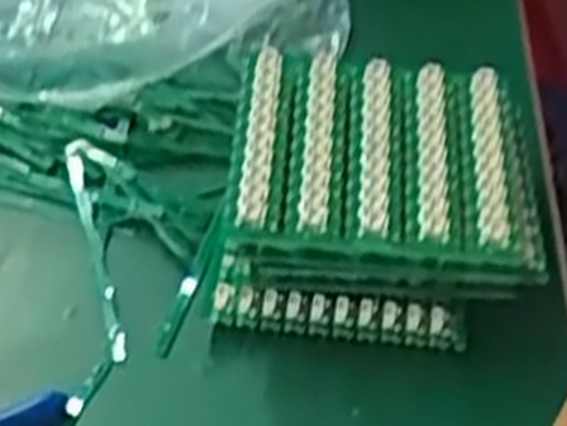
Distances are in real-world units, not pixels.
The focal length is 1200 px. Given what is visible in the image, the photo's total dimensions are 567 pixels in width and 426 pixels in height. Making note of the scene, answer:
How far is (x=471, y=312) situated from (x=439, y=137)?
5.6 centimetres

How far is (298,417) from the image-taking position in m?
0.367

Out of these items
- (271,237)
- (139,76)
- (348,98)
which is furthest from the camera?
(139,76)

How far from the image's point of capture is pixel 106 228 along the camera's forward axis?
16.20 inches

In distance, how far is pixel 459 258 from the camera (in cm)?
35.5

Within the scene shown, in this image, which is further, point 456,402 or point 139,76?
point 139,76

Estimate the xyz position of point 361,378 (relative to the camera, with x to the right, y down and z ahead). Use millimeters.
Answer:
(24, 51, 370)

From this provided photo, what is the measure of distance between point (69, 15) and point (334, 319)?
17.0 cm

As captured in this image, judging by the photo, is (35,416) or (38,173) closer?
(35,416)

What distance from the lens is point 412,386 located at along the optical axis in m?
0.370

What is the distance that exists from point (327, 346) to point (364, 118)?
0.243ft

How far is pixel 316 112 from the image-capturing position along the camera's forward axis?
0.385 meters

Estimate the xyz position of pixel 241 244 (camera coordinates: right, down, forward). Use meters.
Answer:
(-0.012, 0.009, 0.356)

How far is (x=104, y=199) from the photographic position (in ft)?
1.368

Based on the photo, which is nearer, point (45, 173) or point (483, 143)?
point (483, 143)

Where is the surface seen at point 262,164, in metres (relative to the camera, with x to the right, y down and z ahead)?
(-0.006, -0.015, 0.367)

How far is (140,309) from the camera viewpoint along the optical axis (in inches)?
15.26

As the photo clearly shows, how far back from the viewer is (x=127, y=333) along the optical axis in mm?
382

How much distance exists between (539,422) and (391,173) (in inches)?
3.49

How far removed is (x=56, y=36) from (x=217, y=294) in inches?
5.68

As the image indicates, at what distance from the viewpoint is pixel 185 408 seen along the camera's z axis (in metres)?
0.370

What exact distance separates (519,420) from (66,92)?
196 millimetres

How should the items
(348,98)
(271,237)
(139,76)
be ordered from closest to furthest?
(271,237) < (348,98) < (139,76)
